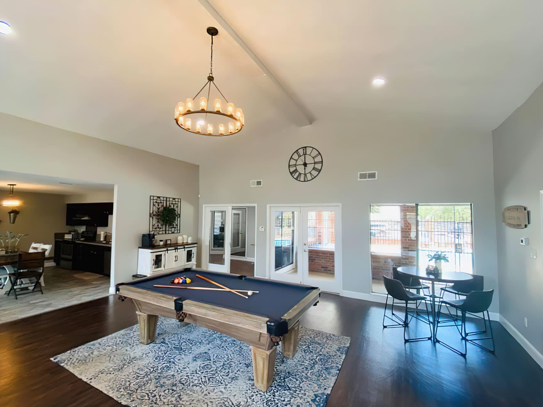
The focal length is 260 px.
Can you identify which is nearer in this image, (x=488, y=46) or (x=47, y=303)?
(x=488, y=46)

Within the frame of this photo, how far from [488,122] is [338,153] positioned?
8.16 ft

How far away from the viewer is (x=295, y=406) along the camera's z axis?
2391 millimetres

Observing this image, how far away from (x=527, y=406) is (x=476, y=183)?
3390 millimetres

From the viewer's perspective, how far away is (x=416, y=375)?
116 inches

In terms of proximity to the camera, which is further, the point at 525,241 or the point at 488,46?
the point at 525,241

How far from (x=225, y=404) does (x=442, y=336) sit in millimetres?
3319

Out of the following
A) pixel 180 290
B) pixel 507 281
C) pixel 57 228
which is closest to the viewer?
pixel 180 290

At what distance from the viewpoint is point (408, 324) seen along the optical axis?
4.33 meters

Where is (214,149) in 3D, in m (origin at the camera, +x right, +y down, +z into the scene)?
(-1.51, -1.41, 6.75)

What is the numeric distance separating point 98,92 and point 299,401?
15.8 ft

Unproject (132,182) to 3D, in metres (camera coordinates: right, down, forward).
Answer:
(-3.17, -0.49, 5.78)

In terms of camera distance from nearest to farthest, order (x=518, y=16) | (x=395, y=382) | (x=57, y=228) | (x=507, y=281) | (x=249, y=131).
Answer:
1. (x=518, y=16)
2. (x=395, y=382)
3. (x=507, y=281)
4. (x=249, y=131)
5. (x=57, y=228)

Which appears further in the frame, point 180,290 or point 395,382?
point 180,290

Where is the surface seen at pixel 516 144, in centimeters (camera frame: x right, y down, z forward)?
(339, -82, 378)

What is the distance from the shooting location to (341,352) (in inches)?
133

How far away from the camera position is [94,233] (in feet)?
25.8

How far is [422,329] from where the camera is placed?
4.19 meters

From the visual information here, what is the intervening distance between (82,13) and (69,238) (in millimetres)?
7676

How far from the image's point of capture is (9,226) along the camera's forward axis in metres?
7.34

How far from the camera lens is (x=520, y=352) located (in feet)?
11.4

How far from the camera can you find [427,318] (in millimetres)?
4645

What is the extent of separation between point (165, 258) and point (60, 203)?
548cm
